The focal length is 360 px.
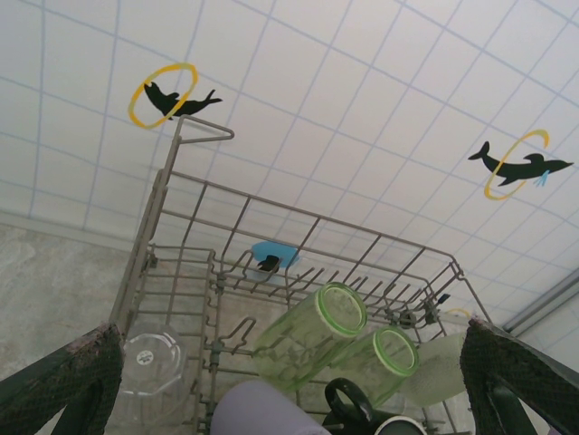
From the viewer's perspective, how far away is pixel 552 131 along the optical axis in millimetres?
526

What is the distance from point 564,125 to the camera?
521mm

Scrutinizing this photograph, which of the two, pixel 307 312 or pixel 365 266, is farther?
pixel 365 266

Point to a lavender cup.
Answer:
[262, 408]

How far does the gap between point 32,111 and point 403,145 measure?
49.2 cm

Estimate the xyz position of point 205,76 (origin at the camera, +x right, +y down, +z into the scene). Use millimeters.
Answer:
(-100, -173, 428)

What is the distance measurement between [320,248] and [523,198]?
1.179ft

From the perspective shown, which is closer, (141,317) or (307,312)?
(307,312)

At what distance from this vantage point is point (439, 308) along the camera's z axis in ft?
2.571

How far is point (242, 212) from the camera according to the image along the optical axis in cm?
55.7

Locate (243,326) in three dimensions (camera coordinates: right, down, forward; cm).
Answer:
(-6.6, 15.7, 52.0)

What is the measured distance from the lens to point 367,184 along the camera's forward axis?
21.82 inches

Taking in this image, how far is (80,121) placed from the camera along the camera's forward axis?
446mm

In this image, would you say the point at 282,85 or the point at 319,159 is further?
the point at 319,159

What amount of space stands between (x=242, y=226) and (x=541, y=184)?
506mm

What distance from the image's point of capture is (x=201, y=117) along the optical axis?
0.460 meters

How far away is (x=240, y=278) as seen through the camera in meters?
0.576

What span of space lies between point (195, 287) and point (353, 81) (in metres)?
0.365
